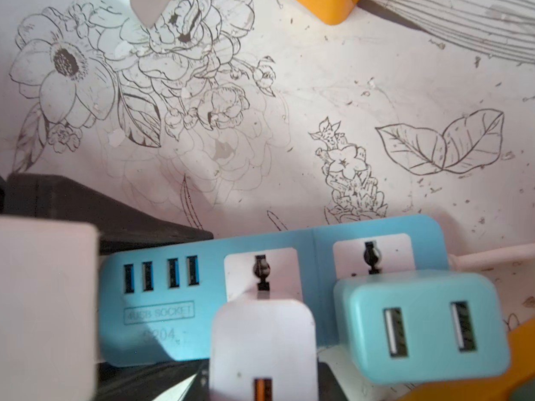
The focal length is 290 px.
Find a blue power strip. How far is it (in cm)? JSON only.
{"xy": [155, 325], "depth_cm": 11.9}
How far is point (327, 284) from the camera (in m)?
0.108
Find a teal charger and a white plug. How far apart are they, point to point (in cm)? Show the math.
Teal charger: pixel (422, 329), depth ≈ 7.8 cm
White plug: pixel (264, 346), depth ≈ 7.7 cm
Gap across the image ≈ 4.3 cm
Depth gap = 7.8 − 7.7 = 0.1 cm
Distance = √(gap across the image² + depth gap²) = √(4.3² + 0.1²) = 4.3 cm
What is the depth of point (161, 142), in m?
0.184
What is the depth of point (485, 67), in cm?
16.2
